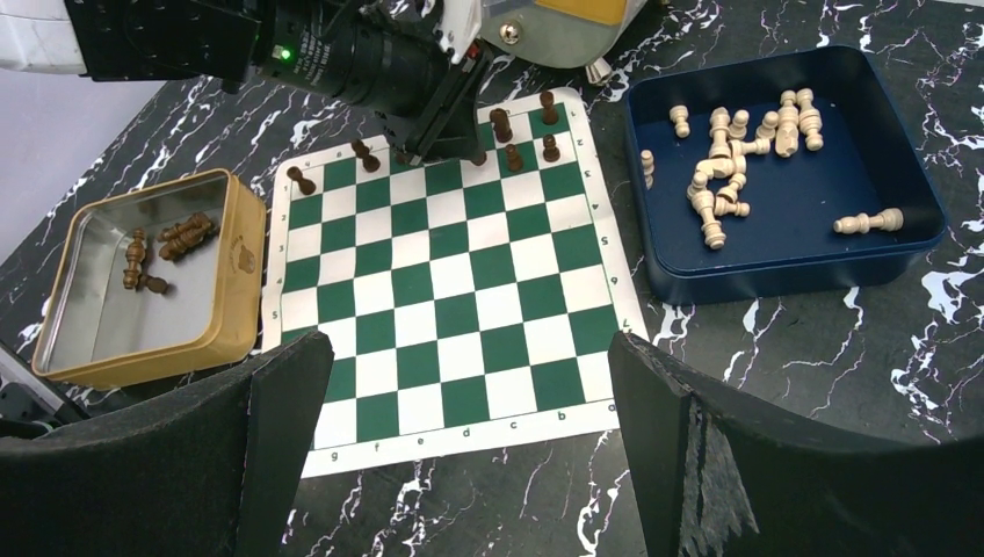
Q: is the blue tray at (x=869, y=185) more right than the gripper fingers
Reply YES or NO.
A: YES
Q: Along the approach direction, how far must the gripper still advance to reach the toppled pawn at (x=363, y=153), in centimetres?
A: 33.8 centimetres ahead.
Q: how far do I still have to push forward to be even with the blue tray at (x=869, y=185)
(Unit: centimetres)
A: That'd be 22.7 centimetres.
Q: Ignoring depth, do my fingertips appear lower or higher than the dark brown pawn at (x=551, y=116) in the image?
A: In the image, the fingertips appear lower than the dark brown pawn at (x=551, y=116).
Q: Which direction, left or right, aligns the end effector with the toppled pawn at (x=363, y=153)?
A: Going by the photo, left.
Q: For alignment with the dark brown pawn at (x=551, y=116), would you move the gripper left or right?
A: Easy: right.
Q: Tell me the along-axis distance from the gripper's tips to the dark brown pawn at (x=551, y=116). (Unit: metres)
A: 0.350 metres along the approach axis.
